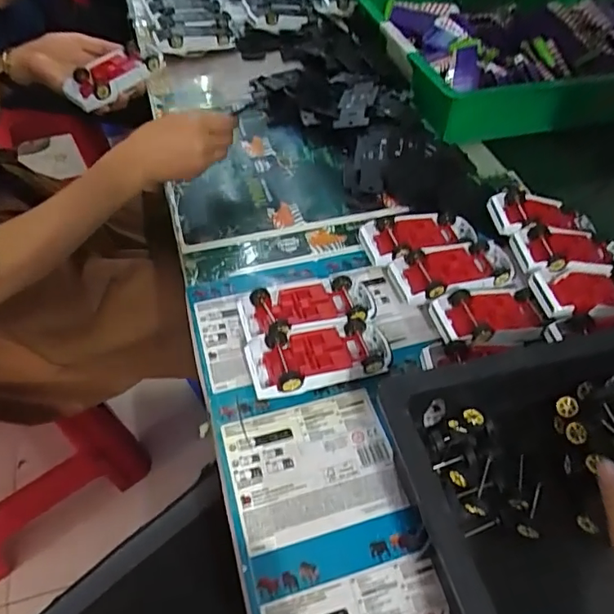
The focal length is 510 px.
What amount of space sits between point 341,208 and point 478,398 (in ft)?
1.012

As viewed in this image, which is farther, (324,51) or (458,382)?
(324,51)

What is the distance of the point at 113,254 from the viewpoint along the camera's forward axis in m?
0.862

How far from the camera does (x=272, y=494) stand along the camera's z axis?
0.403 metres

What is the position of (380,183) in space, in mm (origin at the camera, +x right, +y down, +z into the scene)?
(90, -152, 627)

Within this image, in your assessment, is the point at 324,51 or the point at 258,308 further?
the point at 324,51

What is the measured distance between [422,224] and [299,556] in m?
0.362

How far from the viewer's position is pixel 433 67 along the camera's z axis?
2.379 ft

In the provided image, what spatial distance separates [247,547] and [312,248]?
0.319 metres

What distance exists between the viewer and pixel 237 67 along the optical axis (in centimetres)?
86.5

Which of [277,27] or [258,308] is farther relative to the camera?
[277,27]

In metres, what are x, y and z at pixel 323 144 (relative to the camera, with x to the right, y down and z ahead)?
(0.023, -0.219, 0.687)

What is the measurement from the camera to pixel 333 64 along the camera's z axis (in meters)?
0.772

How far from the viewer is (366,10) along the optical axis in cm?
89.8

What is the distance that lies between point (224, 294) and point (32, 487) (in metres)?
0.664

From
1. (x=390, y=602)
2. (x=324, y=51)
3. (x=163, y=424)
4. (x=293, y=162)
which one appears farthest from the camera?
(x=163, y=424)

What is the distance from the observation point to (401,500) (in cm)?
40.3

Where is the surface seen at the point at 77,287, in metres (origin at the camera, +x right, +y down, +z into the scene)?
(-0.340, -0.028, 0.755)

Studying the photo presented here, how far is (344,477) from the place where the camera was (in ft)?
1.353

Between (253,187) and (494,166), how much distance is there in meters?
0.318

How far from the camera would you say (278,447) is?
42.9 centimetres

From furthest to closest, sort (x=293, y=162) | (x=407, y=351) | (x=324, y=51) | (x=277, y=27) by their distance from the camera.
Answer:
(x=277, y=27) > (x=324, y=51) > (x=293, y=162) > (x=407, y=351)

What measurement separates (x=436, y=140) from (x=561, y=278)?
0.918 feet
